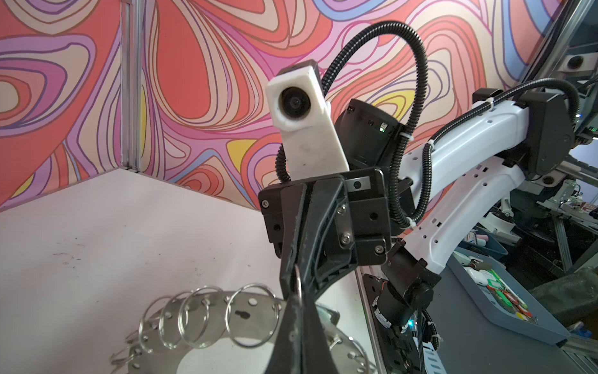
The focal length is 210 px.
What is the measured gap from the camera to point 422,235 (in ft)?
1.259

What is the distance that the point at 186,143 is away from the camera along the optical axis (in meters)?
0.674

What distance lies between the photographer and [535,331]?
0.506 meters

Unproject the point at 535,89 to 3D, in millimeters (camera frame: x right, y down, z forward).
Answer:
(336, -130, 305)

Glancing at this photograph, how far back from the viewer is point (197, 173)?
70.8 cm

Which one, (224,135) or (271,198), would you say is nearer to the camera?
(271,198)

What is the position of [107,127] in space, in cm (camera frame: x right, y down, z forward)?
(-53.4, -15.6, 59.6)

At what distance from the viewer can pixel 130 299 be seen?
1.081 feet

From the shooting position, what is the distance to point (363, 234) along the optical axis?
172 millimetres

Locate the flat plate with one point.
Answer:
(246, 329)

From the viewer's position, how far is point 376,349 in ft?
1.237

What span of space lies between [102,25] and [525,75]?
41.27 inches

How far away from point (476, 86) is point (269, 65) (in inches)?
21.49

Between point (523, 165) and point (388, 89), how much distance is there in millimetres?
343

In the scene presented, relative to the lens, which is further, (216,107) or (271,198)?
(216,107)

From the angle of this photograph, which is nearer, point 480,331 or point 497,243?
point 480,331

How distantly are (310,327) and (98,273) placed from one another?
1.437ft

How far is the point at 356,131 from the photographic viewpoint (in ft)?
0.774

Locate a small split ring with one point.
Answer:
[297, 283]
